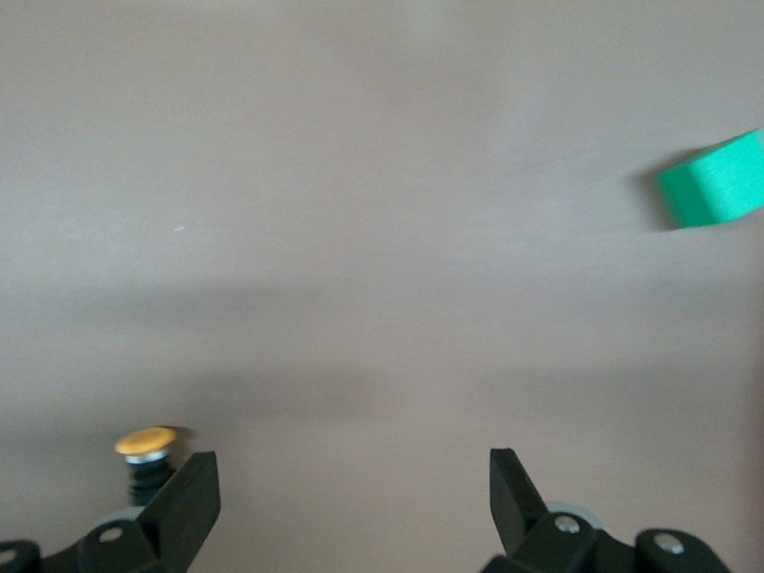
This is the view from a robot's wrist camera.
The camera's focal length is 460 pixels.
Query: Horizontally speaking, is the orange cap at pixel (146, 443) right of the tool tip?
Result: No
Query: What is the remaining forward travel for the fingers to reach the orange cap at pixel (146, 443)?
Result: 174 mm
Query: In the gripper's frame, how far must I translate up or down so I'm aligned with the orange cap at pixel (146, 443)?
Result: Down: 77 mm
